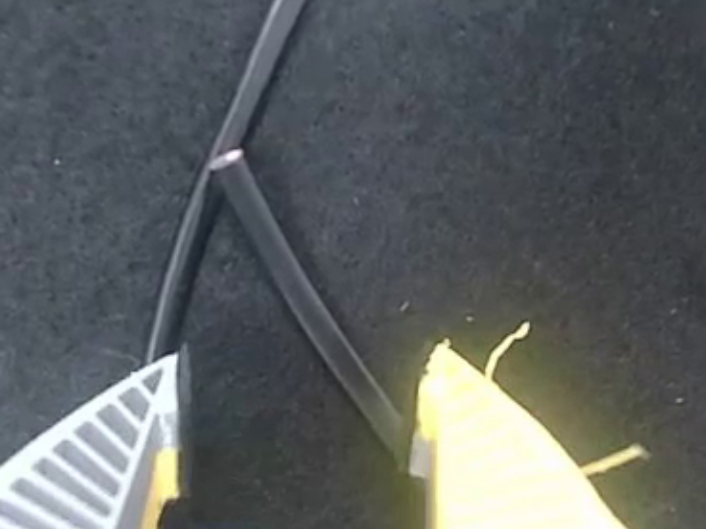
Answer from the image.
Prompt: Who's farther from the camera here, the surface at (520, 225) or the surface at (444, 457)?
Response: Looks like the surface at (520, 225).

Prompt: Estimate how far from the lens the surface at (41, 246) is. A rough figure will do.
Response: 12cm, roughly.

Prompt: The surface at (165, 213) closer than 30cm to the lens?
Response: yes

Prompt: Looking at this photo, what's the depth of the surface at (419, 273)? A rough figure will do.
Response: Depth: 14cm.

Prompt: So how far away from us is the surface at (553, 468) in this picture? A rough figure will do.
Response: About 10cm.

